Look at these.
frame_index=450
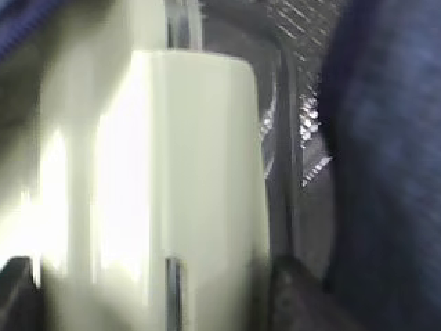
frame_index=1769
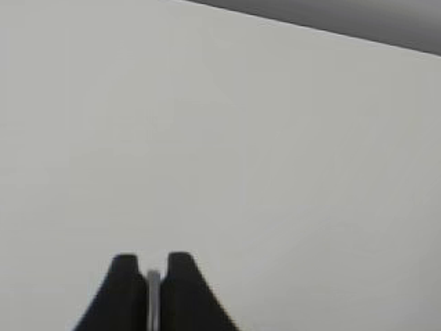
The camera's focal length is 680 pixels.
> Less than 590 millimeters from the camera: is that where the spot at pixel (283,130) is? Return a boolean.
true
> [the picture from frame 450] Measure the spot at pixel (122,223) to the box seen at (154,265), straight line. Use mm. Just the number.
7
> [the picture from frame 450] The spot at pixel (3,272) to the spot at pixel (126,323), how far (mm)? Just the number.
29
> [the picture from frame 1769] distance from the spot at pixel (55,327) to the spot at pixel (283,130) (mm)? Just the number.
157
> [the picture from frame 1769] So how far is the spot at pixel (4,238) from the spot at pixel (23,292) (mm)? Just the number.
34
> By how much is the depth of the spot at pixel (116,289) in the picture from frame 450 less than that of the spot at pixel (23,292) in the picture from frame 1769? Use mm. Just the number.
254
